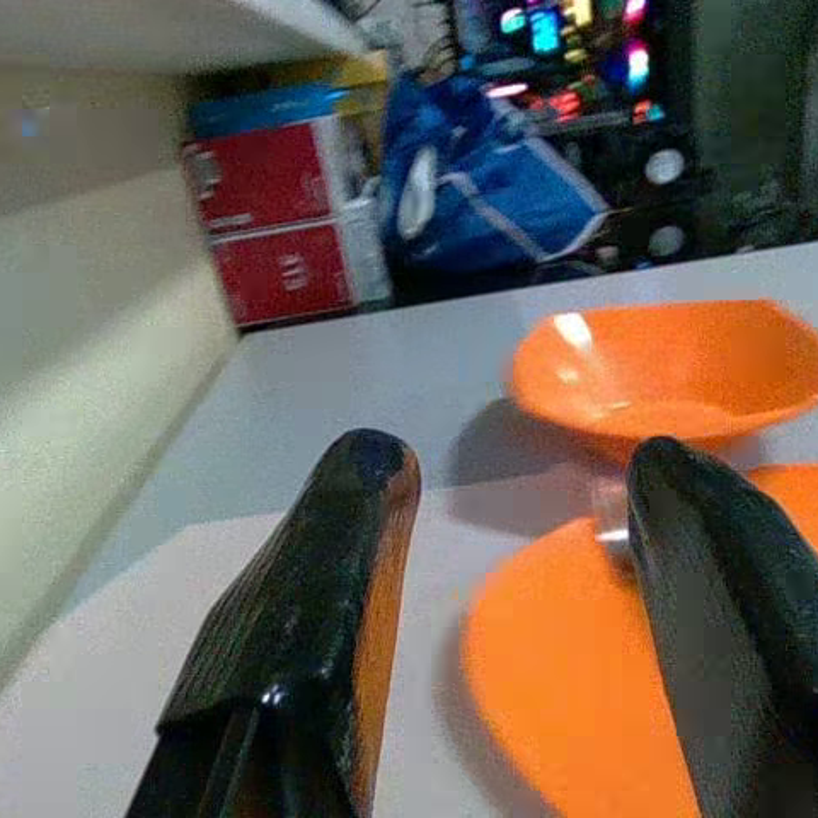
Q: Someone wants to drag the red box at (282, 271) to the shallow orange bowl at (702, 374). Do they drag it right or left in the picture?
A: right
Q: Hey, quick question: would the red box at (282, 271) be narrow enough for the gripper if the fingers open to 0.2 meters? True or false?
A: true
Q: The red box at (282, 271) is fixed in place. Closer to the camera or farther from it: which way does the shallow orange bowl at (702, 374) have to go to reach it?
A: farther
